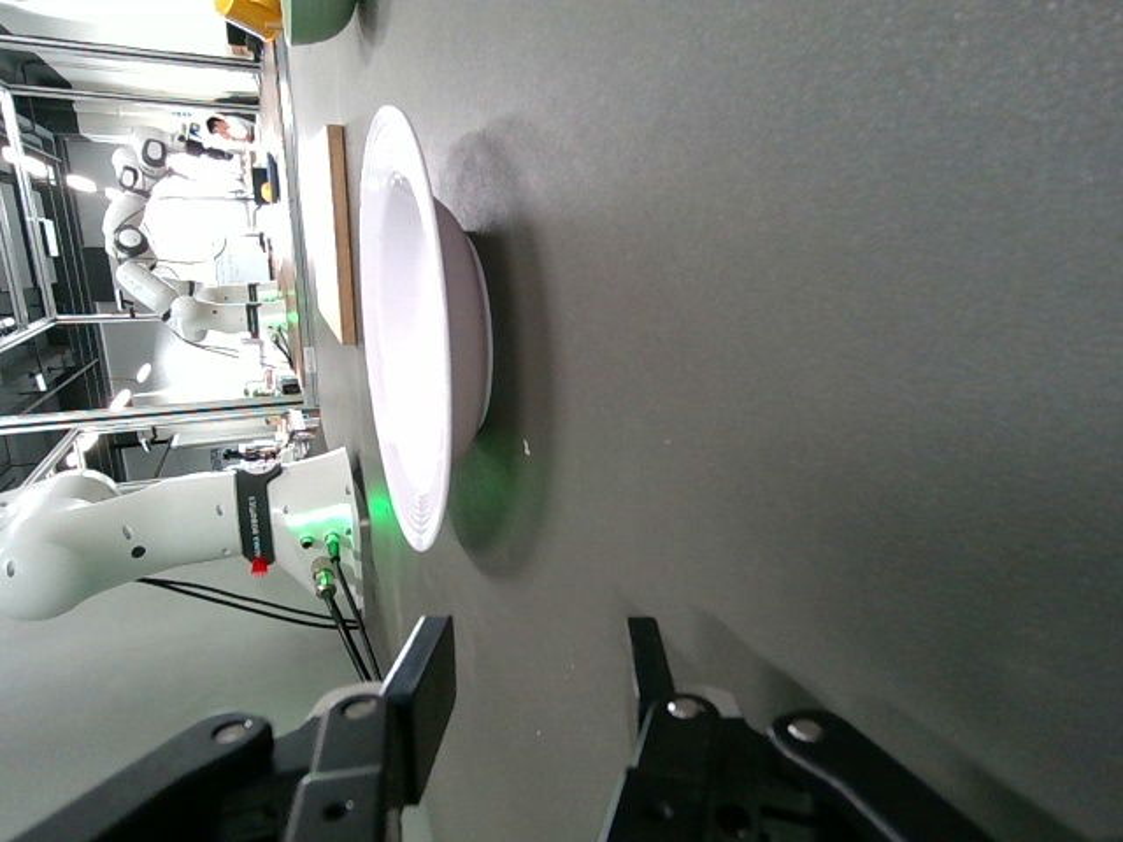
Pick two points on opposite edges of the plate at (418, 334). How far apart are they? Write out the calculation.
Real span: about 16.1 cm
Opposite edges: (415, 132), (440, 529)
Apparent span = sqrt((440 - 415)^2 + (529 - 132)^2) = 398 px
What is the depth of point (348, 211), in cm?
73.5
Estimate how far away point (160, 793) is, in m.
0.10
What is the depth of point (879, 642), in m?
0.12
